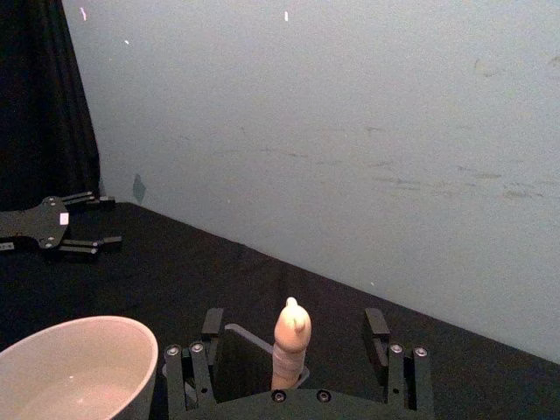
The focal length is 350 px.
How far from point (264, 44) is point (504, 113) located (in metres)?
0.32

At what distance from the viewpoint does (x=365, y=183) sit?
1.436ft

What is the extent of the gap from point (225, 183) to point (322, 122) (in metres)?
0.23

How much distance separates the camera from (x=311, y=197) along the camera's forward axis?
0.50 meters

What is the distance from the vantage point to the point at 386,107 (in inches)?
15.55

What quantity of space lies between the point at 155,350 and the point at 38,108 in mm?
874

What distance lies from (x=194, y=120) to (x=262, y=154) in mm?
174

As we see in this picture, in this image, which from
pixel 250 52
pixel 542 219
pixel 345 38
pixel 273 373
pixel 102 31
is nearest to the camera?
pixel 273 373

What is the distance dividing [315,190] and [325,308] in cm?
16.4

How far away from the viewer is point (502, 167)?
335 millimetres

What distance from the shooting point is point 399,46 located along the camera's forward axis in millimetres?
369

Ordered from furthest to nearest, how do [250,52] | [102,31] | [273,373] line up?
[102,31], [250,52], [273,373]

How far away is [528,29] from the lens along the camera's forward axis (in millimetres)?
297

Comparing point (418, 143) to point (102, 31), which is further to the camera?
point (102, 31)

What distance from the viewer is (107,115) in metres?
0.85

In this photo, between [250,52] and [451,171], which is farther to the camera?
[250,52]

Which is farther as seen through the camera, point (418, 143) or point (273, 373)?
point (418, 143)

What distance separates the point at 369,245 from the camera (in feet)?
1.50

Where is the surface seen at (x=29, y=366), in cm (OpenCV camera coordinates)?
(-20.5, 12.9, 28.2)

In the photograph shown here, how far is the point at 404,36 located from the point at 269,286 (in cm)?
34.8

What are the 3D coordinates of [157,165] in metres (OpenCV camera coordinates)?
(-0.267, -0.098, 0.760)

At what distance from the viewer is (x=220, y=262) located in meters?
0.56

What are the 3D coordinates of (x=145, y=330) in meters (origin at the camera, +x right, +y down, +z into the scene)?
(-0.112, 0.102, 0.290)
